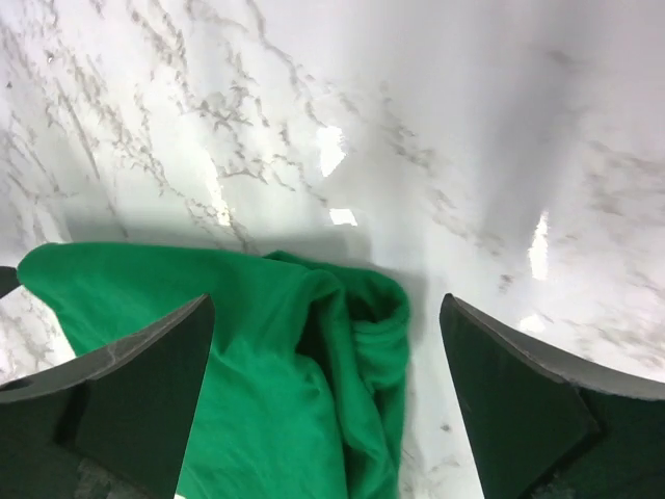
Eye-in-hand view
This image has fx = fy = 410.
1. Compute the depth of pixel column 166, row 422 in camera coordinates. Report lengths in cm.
Along the camera's viewing axis, pixel column 166, row 422 is 10.7 cm out.
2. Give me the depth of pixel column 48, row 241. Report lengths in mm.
The camera sees pixel column 48, row 241 at a depth of 260 mm.
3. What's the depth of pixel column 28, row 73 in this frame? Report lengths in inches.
Measured from the camera, pixel column 28, row 73 is 8.1 in away.
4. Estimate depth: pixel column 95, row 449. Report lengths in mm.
Pixel column 95, row 449 sits 75 mm from the camera.
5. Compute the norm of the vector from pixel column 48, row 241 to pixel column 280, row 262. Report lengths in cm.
As the crow flies, pixel column 48, row 241 to pixel column 280, row 262 is 17.5 cm.
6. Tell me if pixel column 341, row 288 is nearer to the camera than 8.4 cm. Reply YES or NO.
NO
